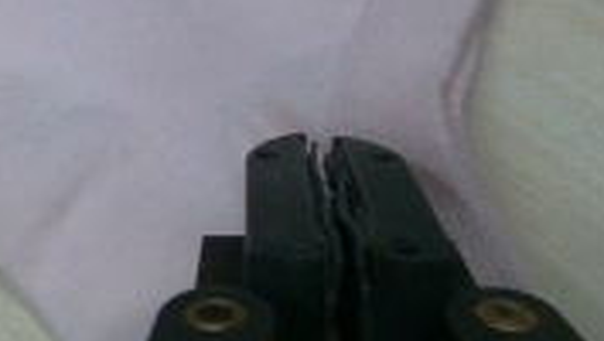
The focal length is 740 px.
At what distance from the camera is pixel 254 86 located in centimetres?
11.6

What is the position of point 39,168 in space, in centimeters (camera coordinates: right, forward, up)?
(-4.5, 12.6, 0.0)

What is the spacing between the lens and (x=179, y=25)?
0.427 feet

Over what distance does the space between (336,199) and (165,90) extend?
4.9cm

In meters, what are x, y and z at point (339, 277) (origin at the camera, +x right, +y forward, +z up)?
(0.004, 0.082, -0.012)

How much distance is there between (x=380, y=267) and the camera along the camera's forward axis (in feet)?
0.242

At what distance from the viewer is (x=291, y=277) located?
0.075 meters

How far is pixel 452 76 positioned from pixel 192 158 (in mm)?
46

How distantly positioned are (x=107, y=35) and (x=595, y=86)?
83mm

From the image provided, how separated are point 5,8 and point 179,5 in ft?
0.110

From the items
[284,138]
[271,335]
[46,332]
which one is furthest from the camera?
[46,332]

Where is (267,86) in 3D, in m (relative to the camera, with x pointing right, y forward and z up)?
(-0.005, 0.113, 0.013)

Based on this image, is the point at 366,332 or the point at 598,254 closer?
the point at 366,332

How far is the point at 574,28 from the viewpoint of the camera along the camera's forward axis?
12.4 centimetres

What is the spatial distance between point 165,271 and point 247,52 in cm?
4.5

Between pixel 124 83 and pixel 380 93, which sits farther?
pixel 124 83

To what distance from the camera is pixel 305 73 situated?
0.369ft

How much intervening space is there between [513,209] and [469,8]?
0.034 metres

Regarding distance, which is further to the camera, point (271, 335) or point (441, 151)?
point (441, 151)

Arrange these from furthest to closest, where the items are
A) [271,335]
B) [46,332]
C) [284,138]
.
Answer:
[46,332]
[284,138]
[271,335]

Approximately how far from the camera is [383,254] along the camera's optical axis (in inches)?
2.91

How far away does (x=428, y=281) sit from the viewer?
0.244ft

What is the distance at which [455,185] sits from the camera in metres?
0.112
